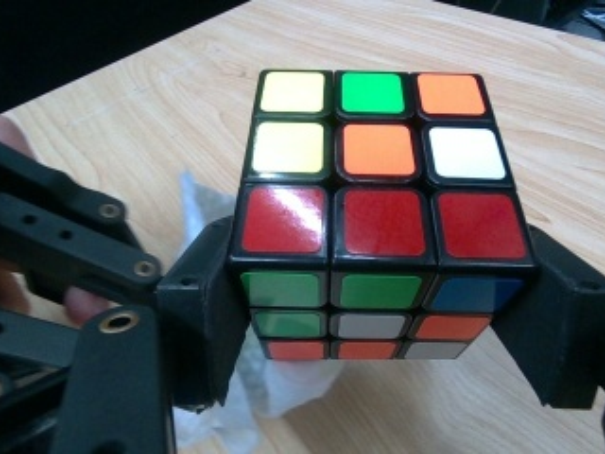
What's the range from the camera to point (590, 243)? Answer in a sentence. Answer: Point (590, 243) sits about 0.19 meters away.
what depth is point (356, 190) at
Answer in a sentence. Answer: I'd estimate 0.07 meters.
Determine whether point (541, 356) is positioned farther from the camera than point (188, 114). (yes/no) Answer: No.
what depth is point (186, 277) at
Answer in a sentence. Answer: It's roughly 0.06 meters from the lens.
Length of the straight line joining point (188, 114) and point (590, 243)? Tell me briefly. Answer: Around 0.29 meters, point to point.
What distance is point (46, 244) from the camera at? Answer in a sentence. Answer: It's roughly 0.12 meters from the lens.
